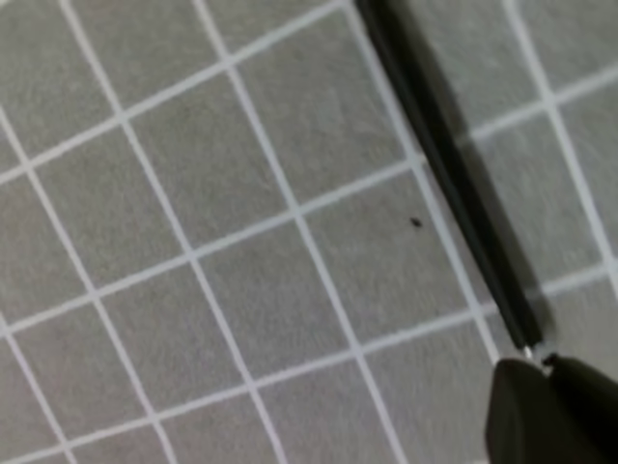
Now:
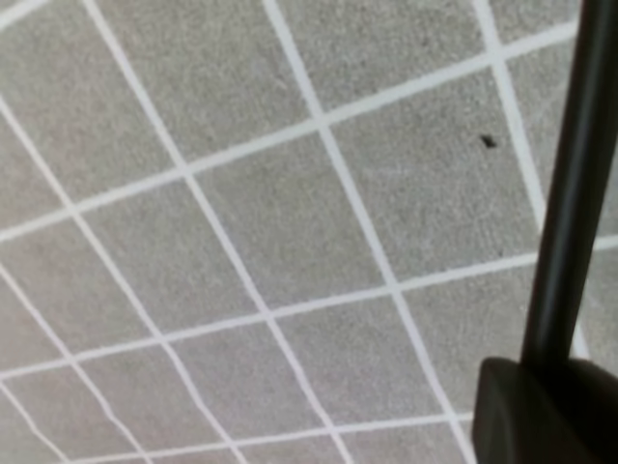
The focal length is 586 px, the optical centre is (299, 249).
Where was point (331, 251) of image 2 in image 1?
[305, 320]
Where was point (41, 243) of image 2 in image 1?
[61, 328]
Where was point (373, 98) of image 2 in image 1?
[333, 193]
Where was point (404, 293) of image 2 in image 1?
[365, 355]
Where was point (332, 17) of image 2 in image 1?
[302, 140]
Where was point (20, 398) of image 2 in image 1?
out of view
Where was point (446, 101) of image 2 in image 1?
[384, 193]
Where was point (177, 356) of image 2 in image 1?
[166, 436]
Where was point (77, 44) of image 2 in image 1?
[119, 162]
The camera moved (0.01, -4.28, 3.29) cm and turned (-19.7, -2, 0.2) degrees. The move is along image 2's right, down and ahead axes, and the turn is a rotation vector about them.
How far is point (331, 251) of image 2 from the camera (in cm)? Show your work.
In image 1: (305, 320)
Lens distortion: small
Corrected for the turn = (305, 320) rotated by (19.7, 2, -0.2) degrees = (326, 116)
Disparity in y = 116 - 251 = -135 px
Pixels from centre = 116 - 249 = -133 px
Depth = (focal length * move down - pixels from centre * move ahead) / disparity = (586 * (-4.28) - (-133) * 3.29) / (-135) = (-2508.08 - (-437.57)) / (-135) = -2070.51 / (-135) = 15.3 cm
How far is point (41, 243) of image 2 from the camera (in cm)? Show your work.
In image 1: (61, 328)
Lens distortion: small
Corrected for the turn = (61, 328) rotated by (19.7, 2, -0.2) degrees = (82, 125)
Disparity in y = 125 - 243 = -118 px
Pixels from centre = 125 - 249 = -124 px
Depth = (focal length * move down - pixels from centre * move ahead) / disparity = (586 * (-4.28) - (-124) * 3.29) / (-118) = (-2508.08 - (-407.96)) / (-118) = -2100.12 / (-118) = 17.8 cm
